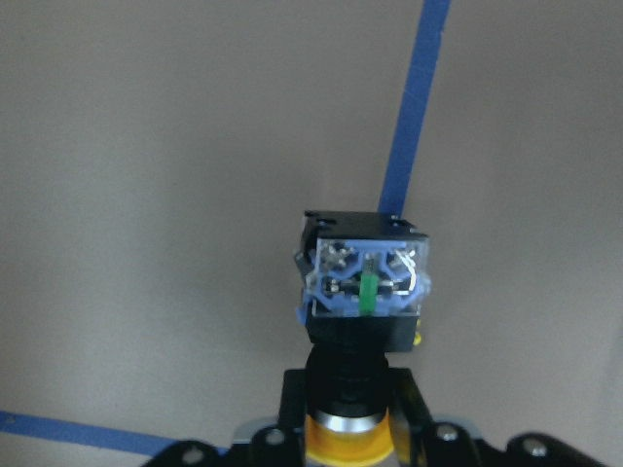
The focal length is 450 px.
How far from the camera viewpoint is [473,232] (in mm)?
186

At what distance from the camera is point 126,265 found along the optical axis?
0.613ft

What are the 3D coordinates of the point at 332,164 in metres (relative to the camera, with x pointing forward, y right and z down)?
(0.181, 0.008, -0.028)

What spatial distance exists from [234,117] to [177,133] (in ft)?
0.08

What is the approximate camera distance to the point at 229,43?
6.83 inches

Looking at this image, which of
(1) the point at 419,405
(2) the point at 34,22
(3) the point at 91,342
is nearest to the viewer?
(1) the point at 419,405

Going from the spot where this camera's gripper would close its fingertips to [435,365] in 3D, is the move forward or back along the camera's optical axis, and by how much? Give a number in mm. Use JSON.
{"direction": "forward", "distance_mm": 34}

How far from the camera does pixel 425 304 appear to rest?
190 mm

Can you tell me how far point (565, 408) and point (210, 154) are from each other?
18.7 centimetres

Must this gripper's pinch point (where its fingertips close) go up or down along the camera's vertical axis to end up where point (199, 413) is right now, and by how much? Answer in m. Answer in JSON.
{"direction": "down", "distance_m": 0.020}

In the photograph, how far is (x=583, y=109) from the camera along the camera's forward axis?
178mm

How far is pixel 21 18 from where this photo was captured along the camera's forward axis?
0.17 meters

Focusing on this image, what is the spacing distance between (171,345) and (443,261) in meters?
0.12

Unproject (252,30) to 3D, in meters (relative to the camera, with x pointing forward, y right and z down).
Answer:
(0.173, -0.023, -0.078)

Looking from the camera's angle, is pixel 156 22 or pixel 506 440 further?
pixel 506 440

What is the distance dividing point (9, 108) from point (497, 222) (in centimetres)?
20.0

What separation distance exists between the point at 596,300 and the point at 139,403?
7.90 inches

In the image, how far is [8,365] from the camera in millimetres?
193

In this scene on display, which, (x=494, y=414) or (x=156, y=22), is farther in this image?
(x=494, y=414)

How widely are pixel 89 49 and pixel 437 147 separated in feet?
0.46

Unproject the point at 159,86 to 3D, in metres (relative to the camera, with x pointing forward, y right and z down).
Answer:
(0.176, -0.060, -0.058)

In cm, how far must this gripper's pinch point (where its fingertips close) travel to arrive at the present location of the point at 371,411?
1.9

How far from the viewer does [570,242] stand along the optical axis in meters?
0.19

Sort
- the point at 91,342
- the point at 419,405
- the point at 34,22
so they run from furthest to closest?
the point at 91,342 → the point at 34,22 → the point at 419,405

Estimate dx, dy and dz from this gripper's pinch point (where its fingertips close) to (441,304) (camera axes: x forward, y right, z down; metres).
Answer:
(0.030, 0.042, -0.029)

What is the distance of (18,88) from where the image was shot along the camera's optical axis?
0.17m
